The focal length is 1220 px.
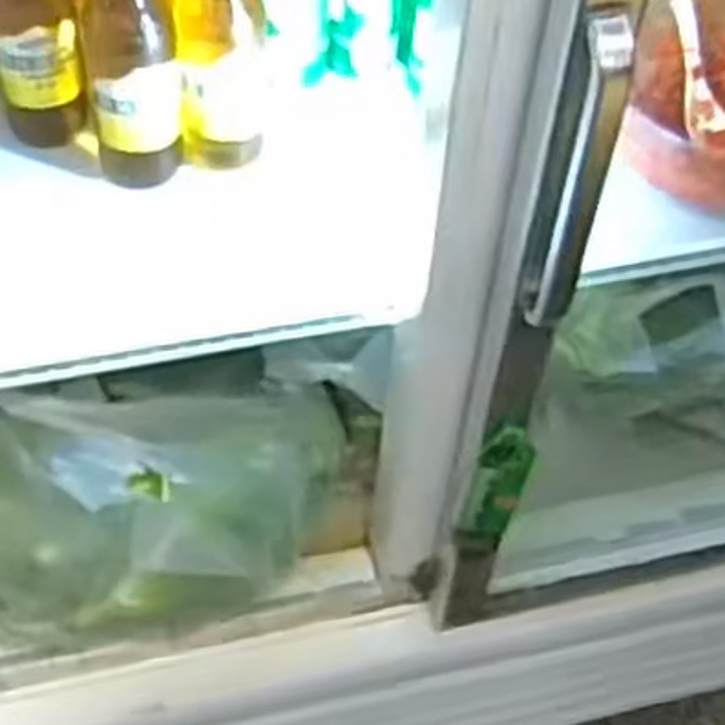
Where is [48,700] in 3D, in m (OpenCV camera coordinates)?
(-0.295, 0.316, 1.143)

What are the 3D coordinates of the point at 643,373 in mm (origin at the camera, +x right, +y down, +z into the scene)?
(250, 9, 1110)

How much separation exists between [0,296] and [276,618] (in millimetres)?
422

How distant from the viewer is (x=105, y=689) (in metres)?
1.151

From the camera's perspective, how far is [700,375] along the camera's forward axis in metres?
1.131

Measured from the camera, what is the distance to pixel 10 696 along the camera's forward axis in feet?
3.740

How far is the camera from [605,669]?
1420 mm

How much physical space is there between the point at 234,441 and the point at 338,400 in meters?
0.152

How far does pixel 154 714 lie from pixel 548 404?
0.495 metres

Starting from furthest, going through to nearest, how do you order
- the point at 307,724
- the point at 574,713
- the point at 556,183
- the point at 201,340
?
1. the point at 574,713
2. the point at 307,724
3. the point at 201,340
4. the point at 556,183

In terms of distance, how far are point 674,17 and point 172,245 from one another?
1.539 ft

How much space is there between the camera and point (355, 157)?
1.047 m

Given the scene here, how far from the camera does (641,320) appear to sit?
1.093 meters

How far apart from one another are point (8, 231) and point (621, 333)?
0.540m

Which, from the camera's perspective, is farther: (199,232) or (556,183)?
(199,232)

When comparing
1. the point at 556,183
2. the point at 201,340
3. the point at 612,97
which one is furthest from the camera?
the point at 201,340

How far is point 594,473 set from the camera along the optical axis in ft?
4.286

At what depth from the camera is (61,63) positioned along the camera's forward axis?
98.3 cm

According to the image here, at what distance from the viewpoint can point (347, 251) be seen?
0.971 m

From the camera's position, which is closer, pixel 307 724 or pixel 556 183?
pixel 556 183

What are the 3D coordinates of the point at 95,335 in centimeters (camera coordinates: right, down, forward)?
(-20.9, -2.2, 94.5)

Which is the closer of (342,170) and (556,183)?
(556,183)

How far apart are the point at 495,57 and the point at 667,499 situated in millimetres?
699
